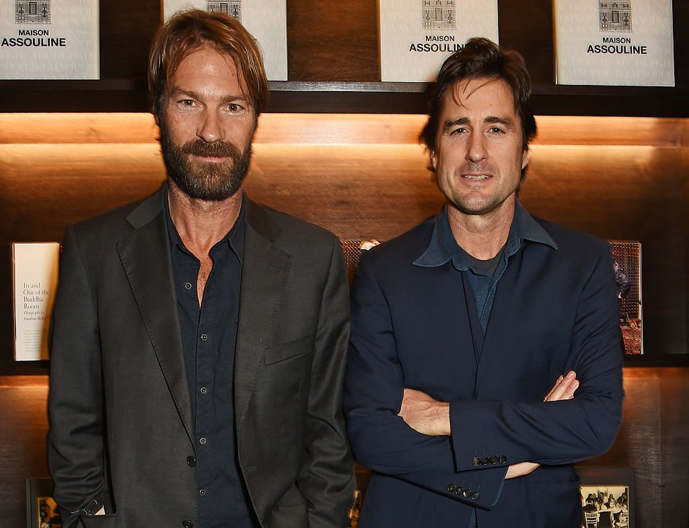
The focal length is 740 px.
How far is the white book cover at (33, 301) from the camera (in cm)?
244.3
